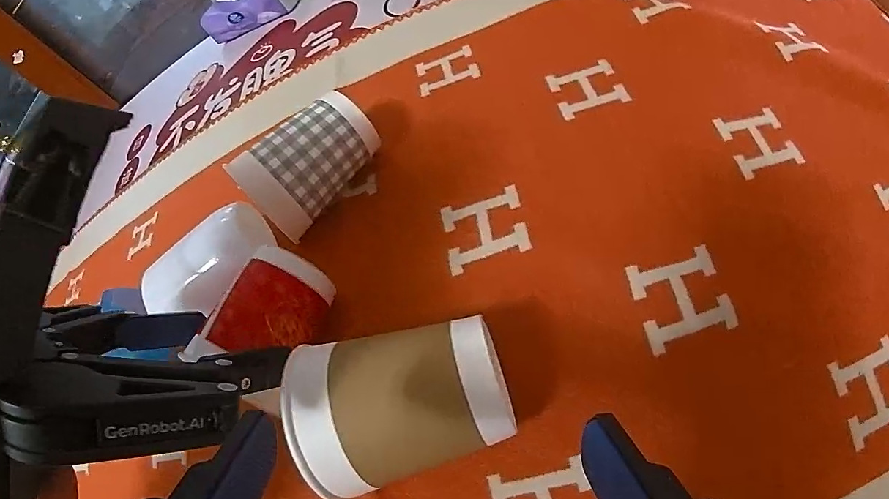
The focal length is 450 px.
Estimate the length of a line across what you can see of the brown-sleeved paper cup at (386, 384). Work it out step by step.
True size: about 6.0 cm
Opposite edges: (371, 336), (415, 472)
Apparent size = sqrt((415 - 371)^2 + (472 - 336)^2) = 143 px
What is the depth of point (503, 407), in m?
0.166
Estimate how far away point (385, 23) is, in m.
0.373
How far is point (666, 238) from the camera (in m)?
0.206
